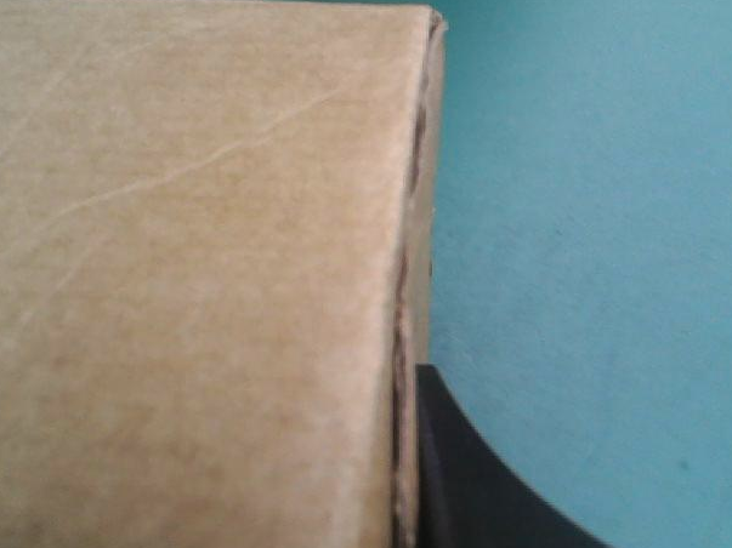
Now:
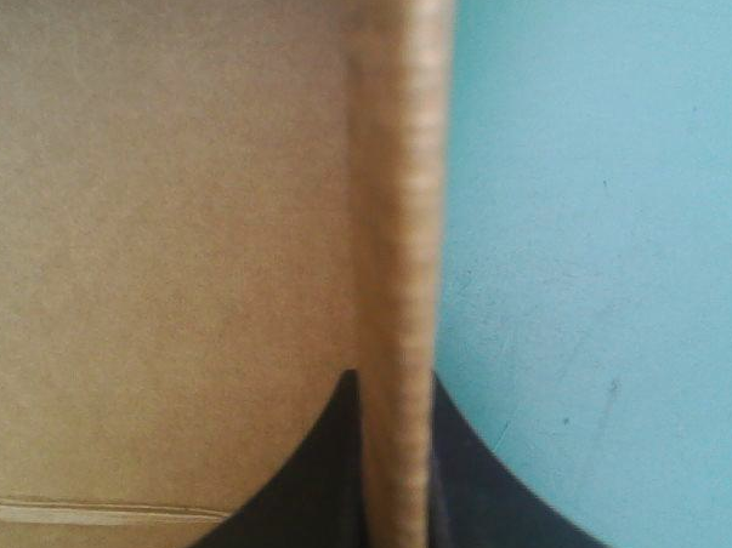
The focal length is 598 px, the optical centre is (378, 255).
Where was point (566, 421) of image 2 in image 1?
[685, 469]
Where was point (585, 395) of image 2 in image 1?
[716, 435]
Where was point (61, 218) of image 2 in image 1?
out of view
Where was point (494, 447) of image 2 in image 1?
[575, 494]
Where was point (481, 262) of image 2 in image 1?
[577, 221]
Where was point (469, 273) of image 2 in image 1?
[558, 234]
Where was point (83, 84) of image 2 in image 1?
out of view
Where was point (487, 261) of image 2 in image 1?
[586, 221]
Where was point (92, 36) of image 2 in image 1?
out of view
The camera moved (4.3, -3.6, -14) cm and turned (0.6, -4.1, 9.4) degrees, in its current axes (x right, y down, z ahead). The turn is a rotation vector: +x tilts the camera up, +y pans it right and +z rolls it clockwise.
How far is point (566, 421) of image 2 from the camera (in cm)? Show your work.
Match in image 1: (685, 469)
Lens distortion: small
Corrected for the turn = (685, 469) rotated by (-0.6, 4.1, -9.4) degrees = (776, 426)
Disparity in x = 776 - 566 = 210 px
Pixels from centre = 776 - 378 = 398 px
Depth = (focal length * move right - pixels from centre * move ahead) / disparity = (598 * 4.3 - 398 * (-14)) / 210 = (2571.4 - (-5572)) / 210 = 8143.4 / 210 = 38.8 cm
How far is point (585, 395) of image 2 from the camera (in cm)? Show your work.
Match in image 1: (716, 435)
Lens distortion: small
Corrected for the turn = (716, 435) rotated by (-0.6, 4.1, -9.4) degrees = (803, 386)
Disparity in x = 803 - 585 = 218 px
Pixels from centre = 803 - 378 = 425 px
Depth = (focal length * move right - pixels from centre * move ahead) / disparity = (598 * 4.3 - 425 * (-14)) / 218 = (2571.4 - (-5950)) / 218 = 8521.4 / 218 = 39.1 cm
